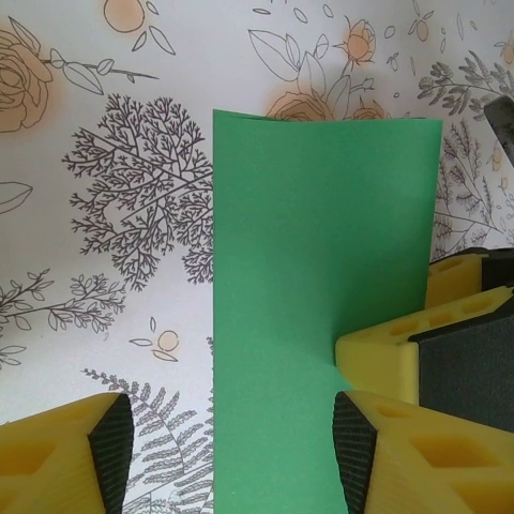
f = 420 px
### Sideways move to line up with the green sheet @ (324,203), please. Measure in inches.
Right by 1.4 inches

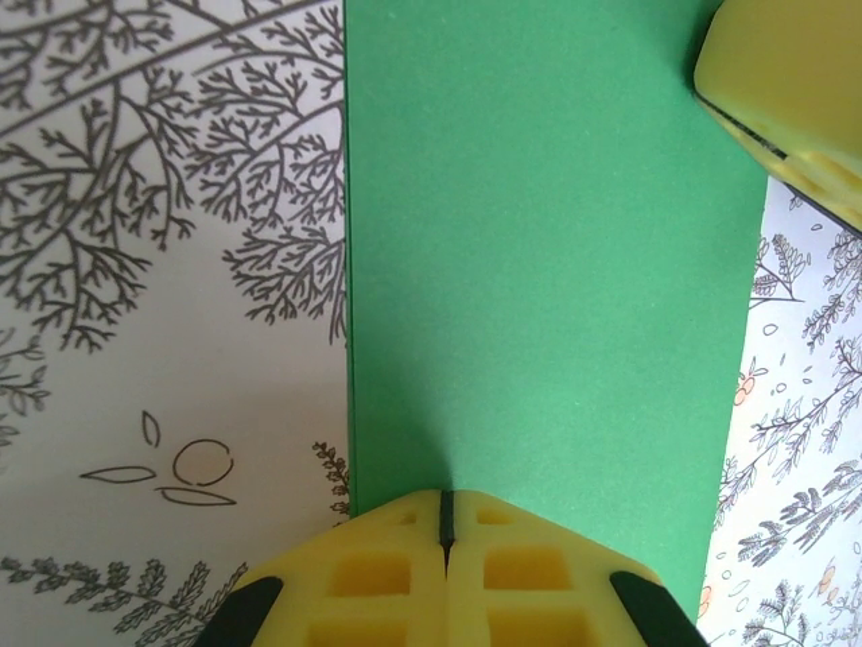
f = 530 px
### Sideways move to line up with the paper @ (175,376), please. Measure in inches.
Left by 1.3 inches

